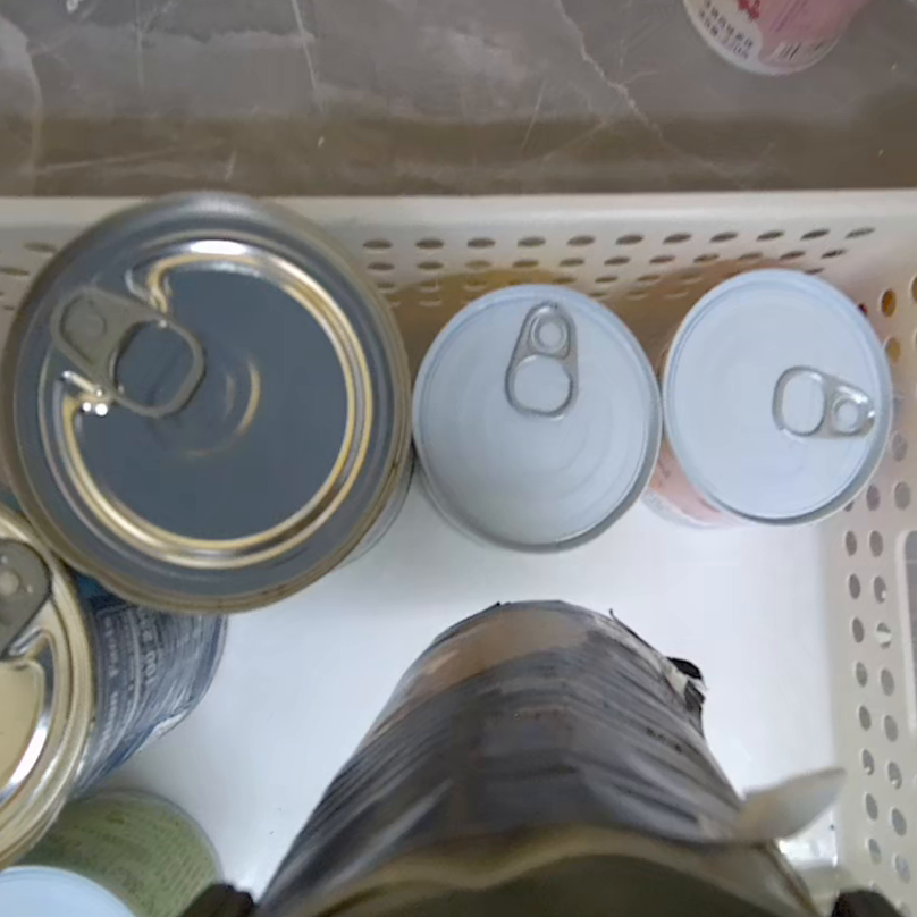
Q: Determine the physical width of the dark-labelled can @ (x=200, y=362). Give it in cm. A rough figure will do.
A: The span of the dark-labelled can @ (x=200, y=362) from edge to edge is 9 cm.
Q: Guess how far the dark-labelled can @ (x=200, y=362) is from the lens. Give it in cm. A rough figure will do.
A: The dark-labelled can @ (x=200, y=362) has a depth from the camera of 17 cm.
